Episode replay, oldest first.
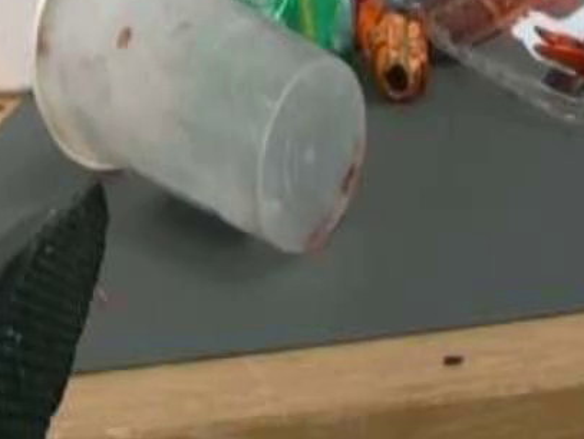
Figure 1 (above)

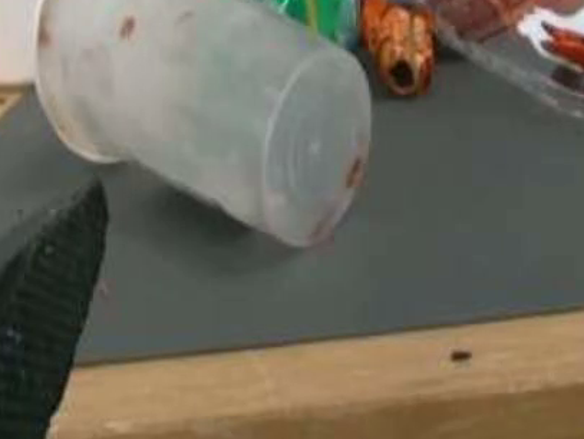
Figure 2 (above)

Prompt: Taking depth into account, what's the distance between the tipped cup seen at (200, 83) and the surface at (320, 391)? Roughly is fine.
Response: 4 inches

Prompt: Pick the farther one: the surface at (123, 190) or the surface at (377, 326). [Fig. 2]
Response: the surface at (123, 190)

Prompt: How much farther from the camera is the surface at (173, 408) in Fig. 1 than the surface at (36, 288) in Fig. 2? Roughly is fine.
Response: 5 inches

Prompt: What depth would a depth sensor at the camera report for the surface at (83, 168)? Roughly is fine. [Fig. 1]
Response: 14 inches

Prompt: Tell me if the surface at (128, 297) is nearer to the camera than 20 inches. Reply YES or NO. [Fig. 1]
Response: YES

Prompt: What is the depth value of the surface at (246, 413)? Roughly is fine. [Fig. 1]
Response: 8 inches

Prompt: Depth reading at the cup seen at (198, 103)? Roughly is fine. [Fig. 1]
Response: 10 inches

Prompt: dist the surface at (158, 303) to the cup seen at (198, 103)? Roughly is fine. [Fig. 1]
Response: 2 inches

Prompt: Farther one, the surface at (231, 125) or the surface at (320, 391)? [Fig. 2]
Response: the surface at (231, 125)

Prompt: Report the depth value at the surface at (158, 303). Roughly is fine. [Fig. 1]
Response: 10 inches

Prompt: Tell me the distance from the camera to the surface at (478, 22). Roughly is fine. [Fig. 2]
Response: 15 inches

